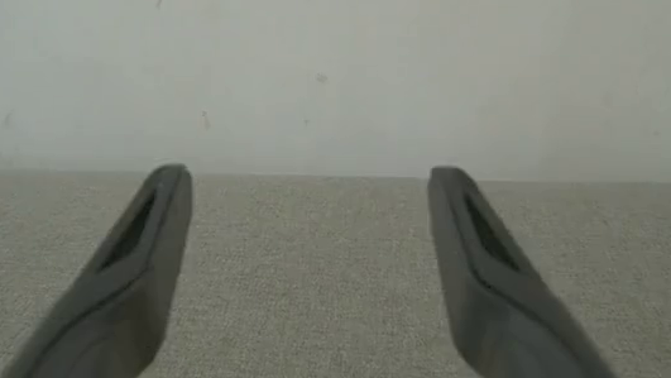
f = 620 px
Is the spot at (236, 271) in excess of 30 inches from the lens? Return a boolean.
False
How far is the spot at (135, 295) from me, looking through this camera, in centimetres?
8.1
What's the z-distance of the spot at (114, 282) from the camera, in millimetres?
81
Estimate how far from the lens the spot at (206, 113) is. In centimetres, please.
64.2
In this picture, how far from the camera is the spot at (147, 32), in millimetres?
599
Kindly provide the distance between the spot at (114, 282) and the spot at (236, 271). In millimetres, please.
313
